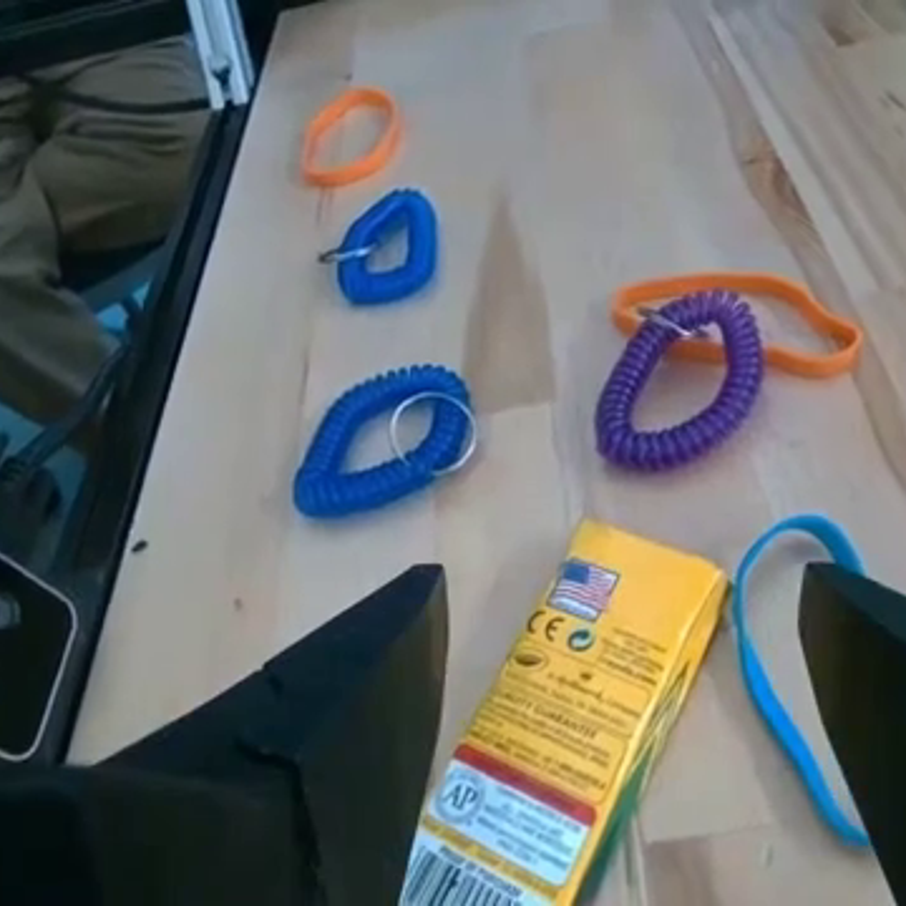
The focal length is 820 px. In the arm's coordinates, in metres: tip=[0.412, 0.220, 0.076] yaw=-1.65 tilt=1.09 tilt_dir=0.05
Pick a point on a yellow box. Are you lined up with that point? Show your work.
Yellow box: pixel (572, 705)
Where the gripper would land, going straight down: (707, 790)
Error right in the picture ~ -0.025 m
Error up in the picture ~ 0.015 m
Picture right, in the arm's axes = (cos(yaw), sin(yaw)) = (cos(-1.65), sin(-1.65)) = (-0.079, -0.997)
Picture up, in the arm's axes = (-sin(yaw), cos(yaw)) = (0.997, -0.079)
Move = error right * picture right + error up * picture up = -0.025 * (-0.079, -0.997) + 0.015 * (0.997, -0.079) = (0.017, 0.024) m
New position = tip + move = (0.412, 0.220) + (0.017, 0.024) = (0.429, 0.244) m
Distance to move = sqrt(0.017**2 + 0.024**2) = 0.029 m
Lined up (within 0.02 m)? 0.029 >= 0.02, so no
